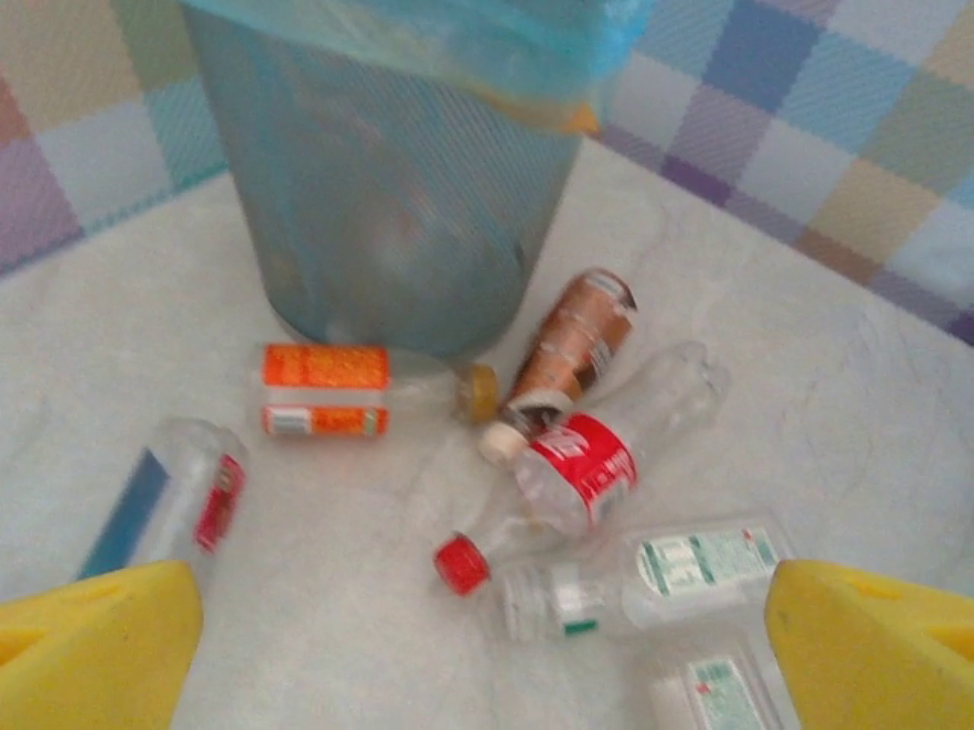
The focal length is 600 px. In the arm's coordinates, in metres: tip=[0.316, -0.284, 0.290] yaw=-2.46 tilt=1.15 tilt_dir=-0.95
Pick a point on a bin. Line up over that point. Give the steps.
Bin: at (397, 183)
Going straight down, the gripper lands: below the picture
Gap right in the picture ≈ -0.029 m
Gap up in the picture ≈ 0.228 m
Picture right, in the arm's axes = (cos(yaw), sin(yaw)) = (cos(-2.46), sin(-2.46)) = (-0.777, -0.630)
Picture up, in the arm's axes = (-sin(yaw), cos(yaw)) = (0.630, -0.777)
Move = gap right * picture right + gap up * picture up = -0.029 * (-0.777, -0.630) + 0.228 * (0.630, -0.777) = (0.166, -0.159) m
Target = tip + move = (0.316, -0.284) + (0.166, -0.159) = (0.482, -0.443) m
Distance to move = sqrt(0.166^2 + (-0.159)^2) = 0.230 m
Already lined up (within 0.02 m)? 0.230 >= 0.02, so no
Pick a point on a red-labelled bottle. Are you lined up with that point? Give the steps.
Red-labelled bottle: at (579, 473)
Going straight down, the gripper lands: below the picture
Gap right in the picture ≈ 0.085 m
Gap up in the picture ≈ 0.142 m
Picture right, in the arm's axes = (cos(yaw), sin(yaw)) = (cos(-2.46), sin(-2.46)) = (-0.777, -0.630)
Picture up, in the arm's axes = (-sin(yaw), cos(yaw)) = (0.630, -0.777)
Move = gap right * picture right + gap up * picture up = 0.085 * (-0.777, -0.630) + 0.142 * (0.630, -0.777) = (0.023, -0.164) m
Target = tip + move = (0.316, -0.284) + (0.023, -0.164) = (0.339, -0.448) m
Distance to move = sqrt(0.023^2 + (-0.164)^2) = 0.166 m
Lined up (within 0.02 m)? 0.166 >= 0.02, so no
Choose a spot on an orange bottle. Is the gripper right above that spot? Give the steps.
Orange bottle: at (327, 390)
Going straight down, the gripper lands: below the picture
Gap right in the picture ≈ -0.065 m
Gap up in the picture ≈ 0.190 m
Picture right, in the arm's axes = (cos(yaw), sin(yaw)) = (cos(-2.46), sin(-2.46)) = (-0.777, -0.630)
Picture up, in the arm's axes = (-sin(yaw), cos(yaw)) = (0.630, -0.777)
Move = gap right * picture right + gap up * picture up = -0.065 * (-0.777, -0.630) + 0.190 * (0.630, -0.777) = (0.170, -0.107) m
Target = tip + move = (0.316, -0.284) + (0.170, -0.107) = (0.486, -0.391) m
Distance to move = sqrt(0.170^2 + (-0.107)^2) = 0.201 m
Lined up (within 0.02 m)? 0.201 >= 0.02, so no
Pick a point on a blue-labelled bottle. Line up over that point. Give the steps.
Blue-labelled bottle: at (169, 504)
Going straight down, the gripper lands: below the picture
Gap right in the picture ≈ -0.137 m
Gap up in the picture ≈ 0.115 m
Picture right, in the arm's axes = (cos(yaw), sin(yaw)) = (cos(-2.46), sin(-2.46)) = (-0.777, -0.630)
Picture up, in the arm's axes = (-sin(yaw), cos(yaw)) = (0.630, -0.777)
Move = gap right * picture right + gap up * picture up = -0.137 * (-0.777, -0.630) + 0.115 * (0.630, -0.777) = (0.179, -0.003) m
Target = tip + move = (0.316, -0.284) + (0.179, -0.003) = (0.495, -0.287) m
Distance to move = sqrt(0.179^2 + (-0.003)^2) = 0.179 m
Already lined up (within 0.02 m)? 0.179 >= 0.02, so no
